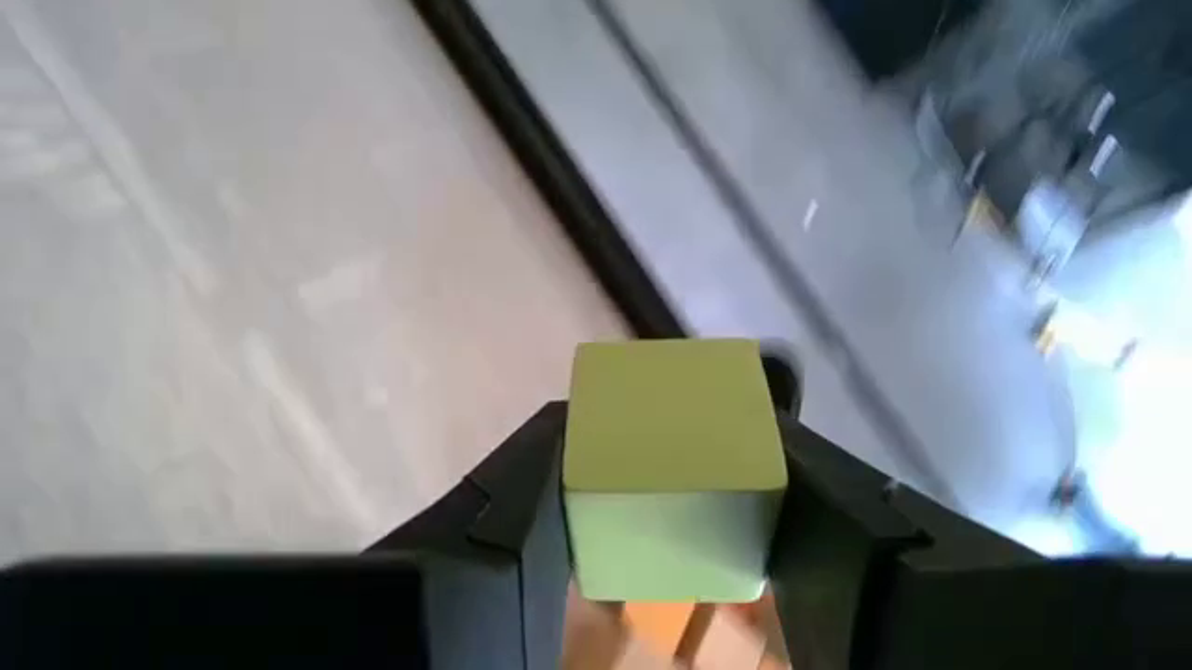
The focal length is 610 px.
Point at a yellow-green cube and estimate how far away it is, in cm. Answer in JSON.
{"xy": [673, 449], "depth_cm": 8.6}
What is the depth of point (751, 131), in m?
1.958
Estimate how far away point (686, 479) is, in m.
0.082
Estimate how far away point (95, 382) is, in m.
0.212
